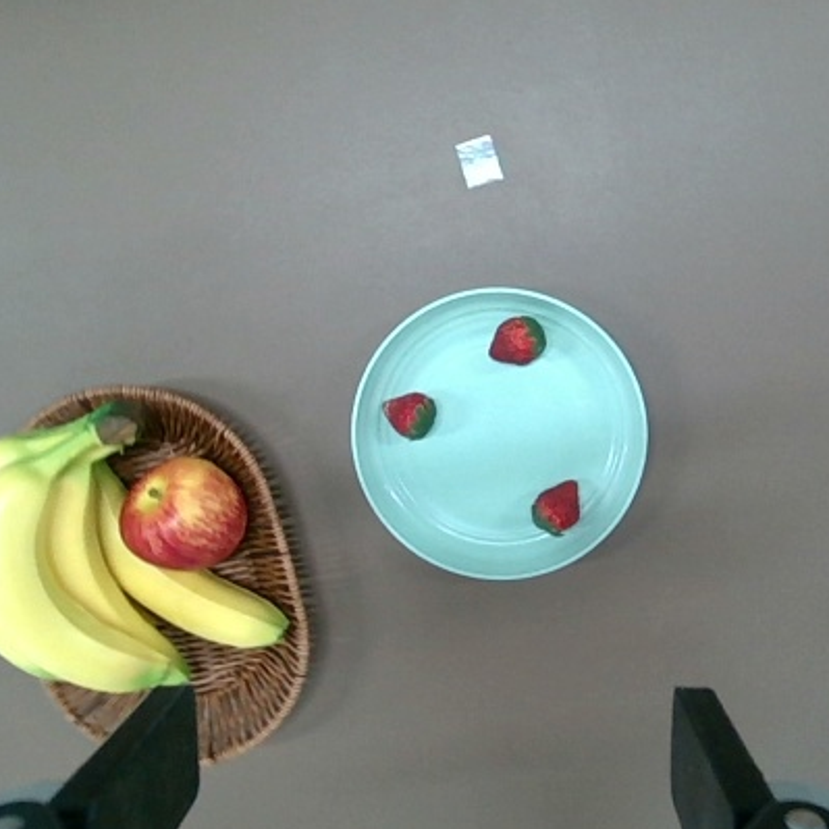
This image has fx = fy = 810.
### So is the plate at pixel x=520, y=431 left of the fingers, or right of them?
Right

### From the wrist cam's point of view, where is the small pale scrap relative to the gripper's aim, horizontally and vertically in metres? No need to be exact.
0.00m to the right / 0.19m up

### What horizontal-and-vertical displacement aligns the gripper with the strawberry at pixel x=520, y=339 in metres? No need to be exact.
0.03m to the right / 0.07m up

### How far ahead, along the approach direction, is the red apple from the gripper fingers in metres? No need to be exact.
0.34m

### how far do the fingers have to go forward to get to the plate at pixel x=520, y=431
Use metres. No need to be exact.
0.39m

